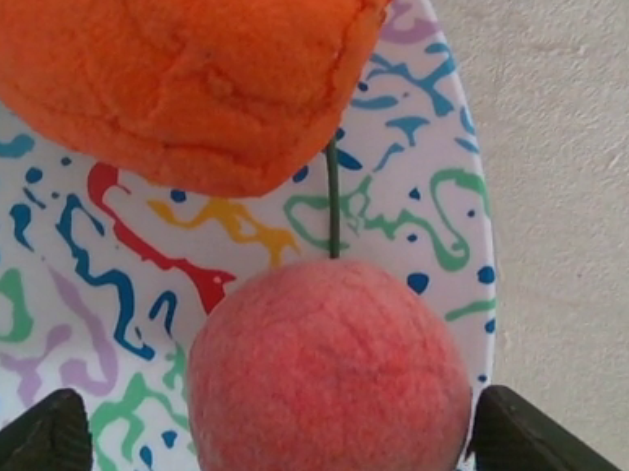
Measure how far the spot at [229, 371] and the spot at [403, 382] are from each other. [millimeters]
Measured in 3D, the distance from the spot at [229, 371] to the spot at [403, 382] is 23 millimetres.
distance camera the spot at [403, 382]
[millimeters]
The camera is separated from the spot at [403, 382] by 83 millimetres.
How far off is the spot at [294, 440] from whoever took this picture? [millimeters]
Looking through the camera, the spot at [294, 440] is about 80 millimetres away.
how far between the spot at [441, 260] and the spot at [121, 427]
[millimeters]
The spot at [121, 427] lies at a distance from the spot at [441, 260] of about 65 millimetres.
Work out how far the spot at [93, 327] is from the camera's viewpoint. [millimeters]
The spot at [93, 327] lies at roughly 112 millimetres from the camera.
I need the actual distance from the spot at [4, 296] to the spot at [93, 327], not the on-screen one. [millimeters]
The segment joining the spot at [4, 296] and the spot at [93, 327] has a length of 17 millimetres.
